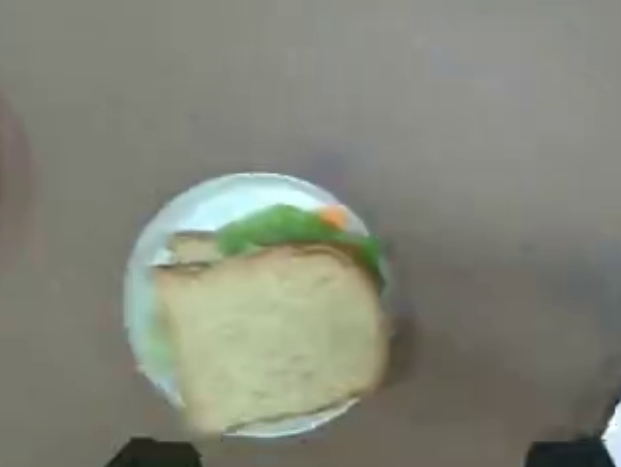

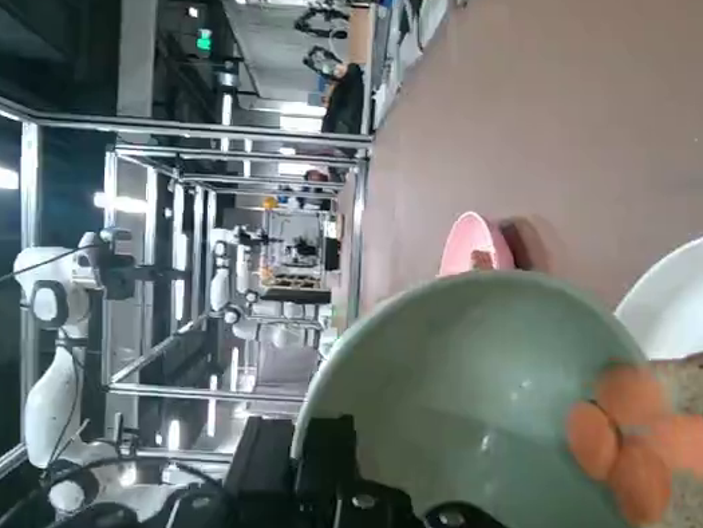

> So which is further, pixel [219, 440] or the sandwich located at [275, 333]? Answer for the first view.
Pixel [219, 440], by depth.
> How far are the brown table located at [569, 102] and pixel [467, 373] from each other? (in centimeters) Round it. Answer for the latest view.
roughly 26 cm
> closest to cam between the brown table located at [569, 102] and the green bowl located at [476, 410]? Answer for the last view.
Looks like the green bowl.
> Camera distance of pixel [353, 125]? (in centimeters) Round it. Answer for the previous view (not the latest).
It's roughly 52 cm from the lens.
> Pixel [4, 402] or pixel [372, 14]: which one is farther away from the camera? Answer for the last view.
Pixel [4, 402], it's more distant.
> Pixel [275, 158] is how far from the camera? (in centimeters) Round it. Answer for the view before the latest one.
Close to 54 cm.
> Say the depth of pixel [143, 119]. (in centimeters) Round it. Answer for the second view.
It's roughly 175 cm from the lens.
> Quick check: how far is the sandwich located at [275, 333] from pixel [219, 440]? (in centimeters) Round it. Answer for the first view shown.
It's about 13 cm.
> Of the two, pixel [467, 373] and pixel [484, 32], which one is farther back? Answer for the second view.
Looks like pixel [484, 32].
